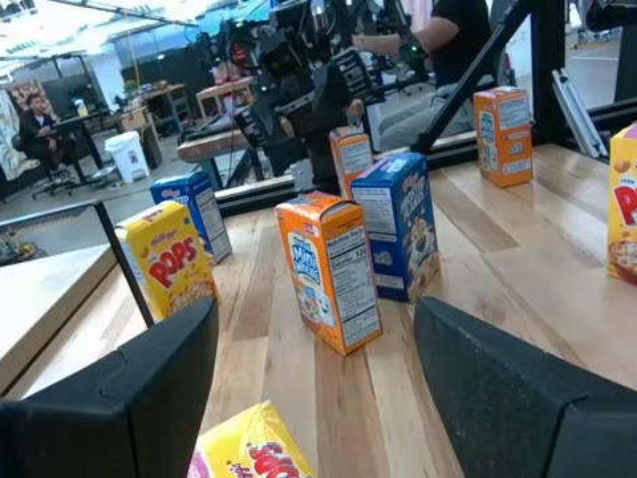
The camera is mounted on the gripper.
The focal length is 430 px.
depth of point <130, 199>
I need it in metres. approximately 4.02 metres
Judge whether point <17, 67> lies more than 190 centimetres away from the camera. yes
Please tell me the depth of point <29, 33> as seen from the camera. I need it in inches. approximately 152 inches
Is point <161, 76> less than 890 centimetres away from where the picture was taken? yes
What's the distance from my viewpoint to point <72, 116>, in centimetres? approximately 417 centimetres
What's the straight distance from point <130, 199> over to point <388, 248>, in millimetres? approximately 4111 millimetres
